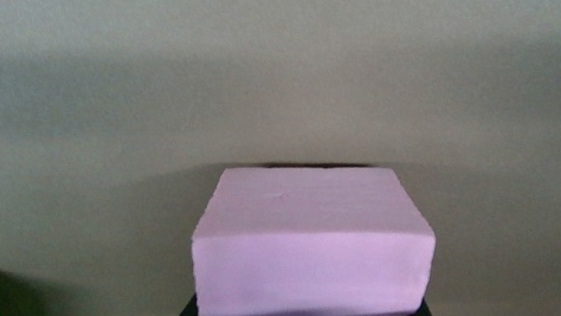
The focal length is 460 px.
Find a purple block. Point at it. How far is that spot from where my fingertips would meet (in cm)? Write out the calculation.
Where the fingertips would meet: pixel (312, 312), depth ≈ 16.4 cm
Purple block: pixel (311, 258), depth ≈ 11.7 cm
Forward = object depth - fingertip depth = 11.7 - 16.4 = -4.7 cm
Right of the fingertips ≈ 0.3 cm
Down from the fingertips ≈ -3.2 cm
Distance = sqrt(forward^2 + right^2 + down^2) = sqrt((-4.7)^2 + 0.3^2 + (-3.2)^2) = 5.7 cm
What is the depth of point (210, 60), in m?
0.173
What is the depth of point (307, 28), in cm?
17.1
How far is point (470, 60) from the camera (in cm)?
17.7
